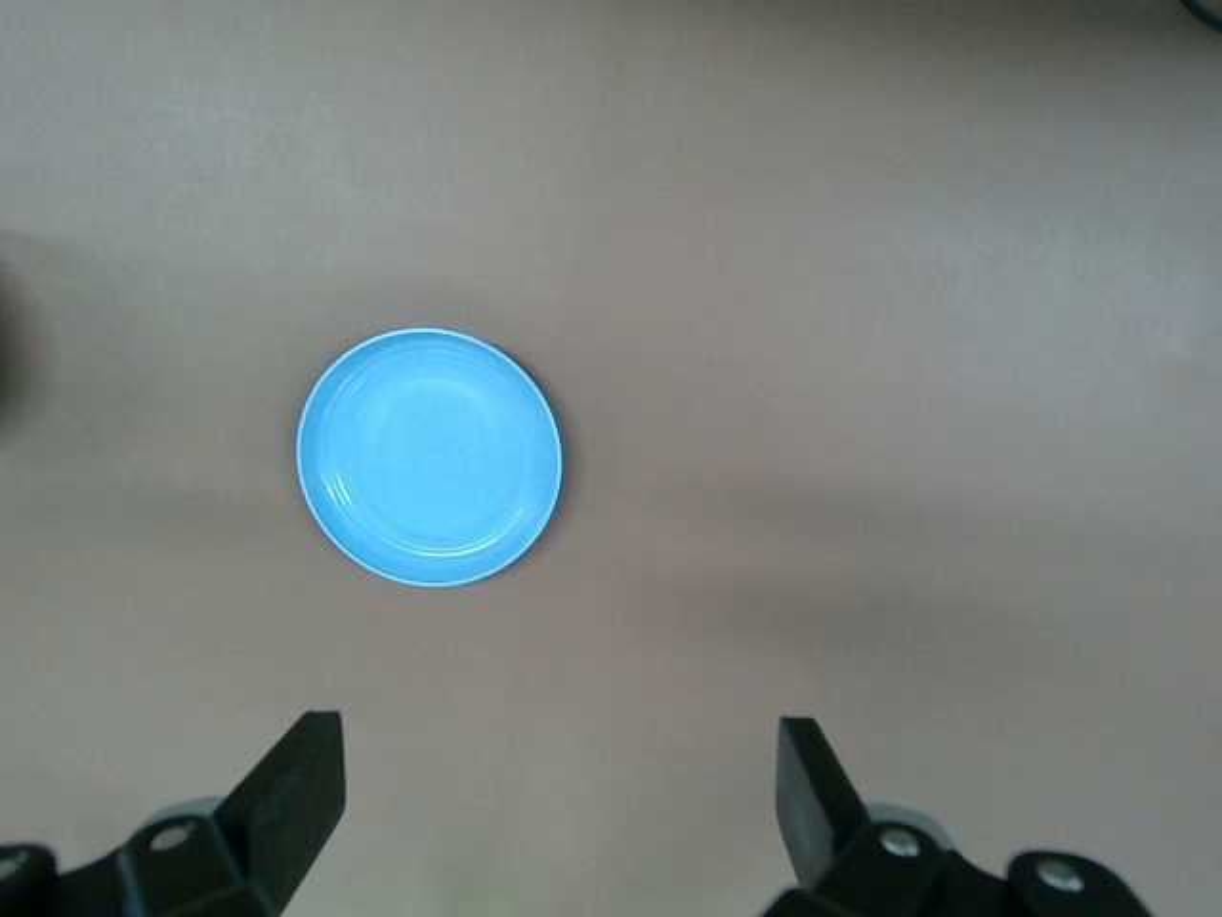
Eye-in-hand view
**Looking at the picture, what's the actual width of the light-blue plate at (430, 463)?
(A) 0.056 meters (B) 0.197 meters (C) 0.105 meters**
B

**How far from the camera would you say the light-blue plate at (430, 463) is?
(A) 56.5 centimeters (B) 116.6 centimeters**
A

